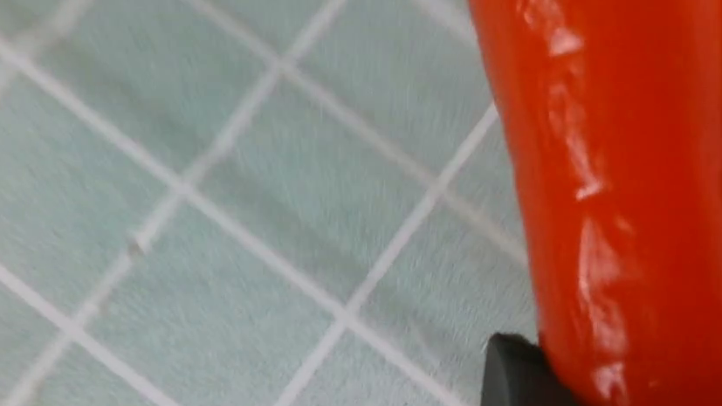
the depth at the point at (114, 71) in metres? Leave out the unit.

0.194

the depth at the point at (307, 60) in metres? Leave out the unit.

0.203

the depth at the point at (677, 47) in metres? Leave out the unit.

0.089

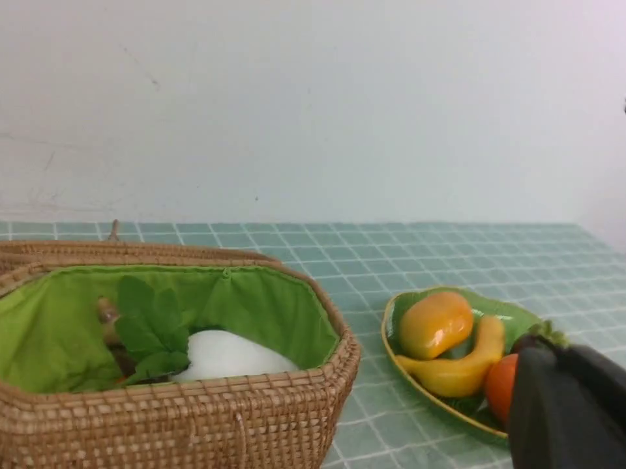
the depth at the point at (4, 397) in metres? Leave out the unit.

0.324

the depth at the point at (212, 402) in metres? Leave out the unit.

0.373

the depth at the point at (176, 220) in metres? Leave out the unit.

0.803

